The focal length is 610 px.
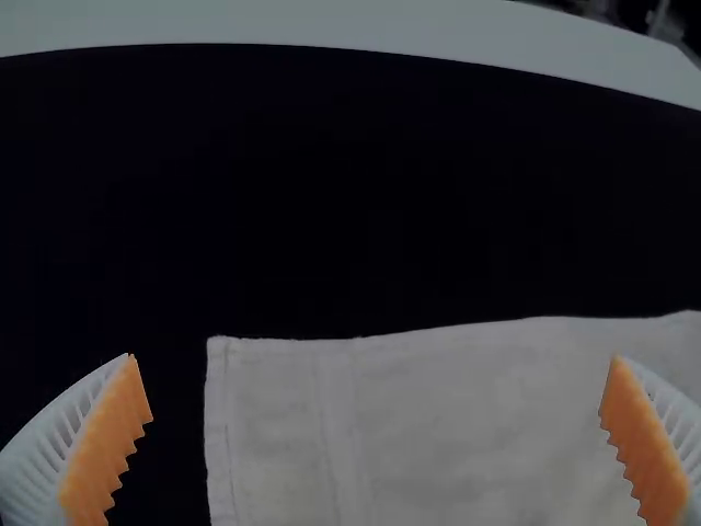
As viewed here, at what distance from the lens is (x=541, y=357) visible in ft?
1.30

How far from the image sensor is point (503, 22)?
0.78m

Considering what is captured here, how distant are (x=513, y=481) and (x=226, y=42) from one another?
1.684 feet

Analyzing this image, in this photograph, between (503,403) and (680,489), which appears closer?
(680,489)

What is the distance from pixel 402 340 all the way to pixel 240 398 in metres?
0.11

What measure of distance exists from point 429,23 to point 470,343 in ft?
1.61

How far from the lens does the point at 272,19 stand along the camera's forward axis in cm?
64.1

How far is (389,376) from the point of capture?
36.1 cm

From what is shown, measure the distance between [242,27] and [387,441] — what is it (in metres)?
0.49

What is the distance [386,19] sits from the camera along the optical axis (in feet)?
2.29

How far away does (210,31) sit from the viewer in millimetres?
599

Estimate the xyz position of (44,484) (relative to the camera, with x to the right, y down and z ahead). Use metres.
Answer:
(-0.057, 0.036, 0.081)

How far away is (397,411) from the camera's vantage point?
0.35m

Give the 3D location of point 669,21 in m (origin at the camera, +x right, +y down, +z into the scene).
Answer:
(1.771, -1.554, 2.993)

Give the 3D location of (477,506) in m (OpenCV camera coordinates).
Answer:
(0.054, 0.132, 0.317)

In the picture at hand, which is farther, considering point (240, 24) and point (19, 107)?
point (240, 24)

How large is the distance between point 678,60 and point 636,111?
1.217 feet

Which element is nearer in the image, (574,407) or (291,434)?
(291,434)

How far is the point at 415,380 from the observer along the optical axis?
0.36 metres

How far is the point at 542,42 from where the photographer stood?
0.77 meters

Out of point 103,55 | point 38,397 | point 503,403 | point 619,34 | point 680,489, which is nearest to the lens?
point 680,489

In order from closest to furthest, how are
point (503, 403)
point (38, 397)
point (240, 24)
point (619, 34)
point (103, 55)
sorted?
point (38, 397), point (503, 403), point (103, 55), point (240, 24), point (619, 34)

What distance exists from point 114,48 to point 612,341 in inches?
21.54
